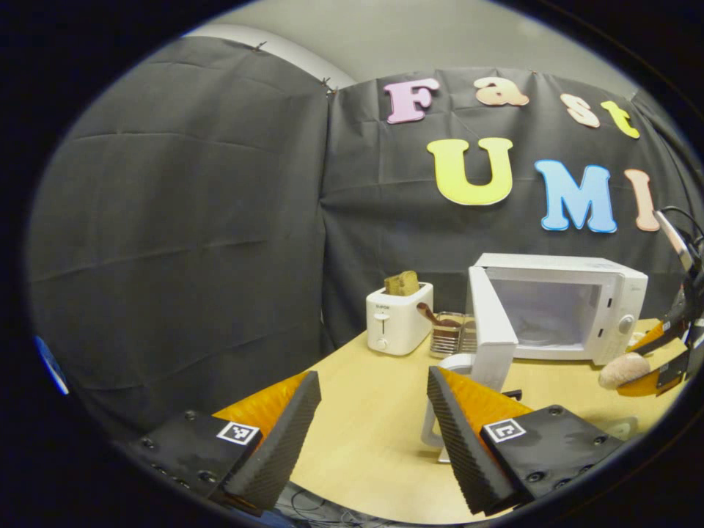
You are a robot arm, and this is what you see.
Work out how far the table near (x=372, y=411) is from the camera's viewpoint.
Somewhere near 14.2 in.

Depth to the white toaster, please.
It's about 21.7 in away.

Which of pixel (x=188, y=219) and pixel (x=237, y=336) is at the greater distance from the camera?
Looks like pixel (x=237, y=336).

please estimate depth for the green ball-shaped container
I don't see any green ball-shaped container in this image.

